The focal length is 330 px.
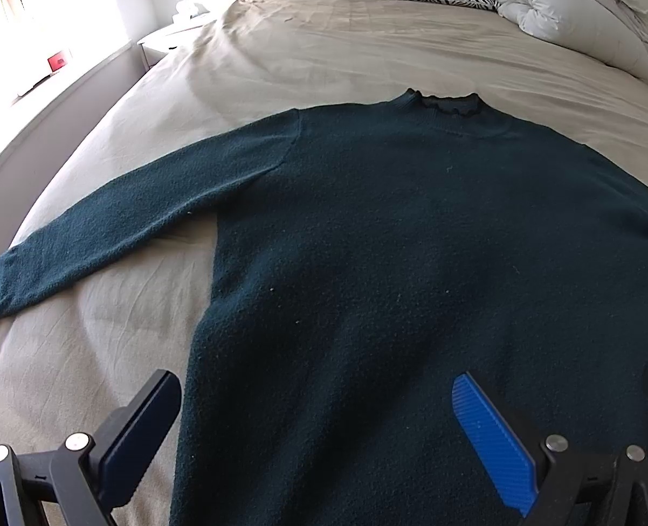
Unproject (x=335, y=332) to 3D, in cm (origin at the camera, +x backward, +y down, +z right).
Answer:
(-20.7, 4.5, 0.7)

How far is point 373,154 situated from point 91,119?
1.459 meters

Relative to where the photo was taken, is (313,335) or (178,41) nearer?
(313,335)

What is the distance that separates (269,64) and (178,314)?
48.8 cm

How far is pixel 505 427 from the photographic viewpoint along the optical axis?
0.067m

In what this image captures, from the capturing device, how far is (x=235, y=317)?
21.5 centimetres

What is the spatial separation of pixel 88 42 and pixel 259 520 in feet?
7.482

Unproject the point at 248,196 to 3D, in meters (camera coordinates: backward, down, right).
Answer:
(-0.283, -0.059, -0.067)

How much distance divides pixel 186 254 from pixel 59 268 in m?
0.156

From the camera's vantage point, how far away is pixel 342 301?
220 millimetres

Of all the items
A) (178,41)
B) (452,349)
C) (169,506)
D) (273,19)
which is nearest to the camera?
(169,506)

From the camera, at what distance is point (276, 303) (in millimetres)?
218

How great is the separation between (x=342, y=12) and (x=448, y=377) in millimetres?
1093

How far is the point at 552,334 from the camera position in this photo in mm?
203

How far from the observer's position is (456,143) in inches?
13.25

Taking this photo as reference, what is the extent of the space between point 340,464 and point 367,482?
0.019 m

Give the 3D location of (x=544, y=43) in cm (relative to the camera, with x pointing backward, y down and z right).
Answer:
(-73.1, -74.3, 74.1)

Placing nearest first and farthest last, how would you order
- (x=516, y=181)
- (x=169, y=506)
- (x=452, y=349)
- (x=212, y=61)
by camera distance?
(x=169, y=506)
(x=452, y=349)
(x=516, y=181)
(x=212, y=61)

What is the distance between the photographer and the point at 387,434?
0.558 feet

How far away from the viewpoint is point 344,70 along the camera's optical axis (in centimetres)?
47.2

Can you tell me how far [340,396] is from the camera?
0.599 feet

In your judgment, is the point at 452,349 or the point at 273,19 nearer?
the point at 452,349

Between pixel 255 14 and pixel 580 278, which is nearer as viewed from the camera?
pixel 580 278
